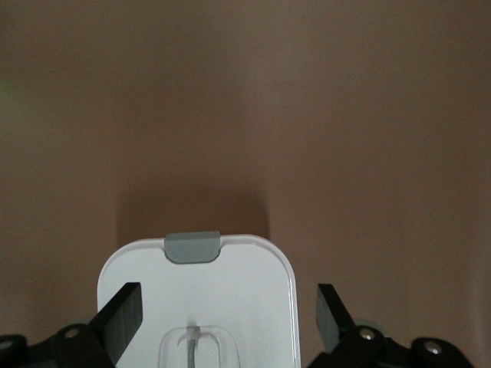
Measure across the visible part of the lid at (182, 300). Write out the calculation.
True size: about 23.4 cm
Edges: (97, 300), (295, 300)
Size in pixels = 295 - 97 = 198 px
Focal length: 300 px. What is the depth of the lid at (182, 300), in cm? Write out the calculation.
Distance from the camera = focal length * true size / size in pixels = 300 * 23.4 / 198 = 35.5 cm
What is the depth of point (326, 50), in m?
0.511
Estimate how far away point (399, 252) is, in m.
0.505
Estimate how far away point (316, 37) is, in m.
0.511
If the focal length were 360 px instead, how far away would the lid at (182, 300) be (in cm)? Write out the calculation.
Distance from the camera = focal length * true size / size in pixels = 360 * 23.4 / 198 = 42.5 cm
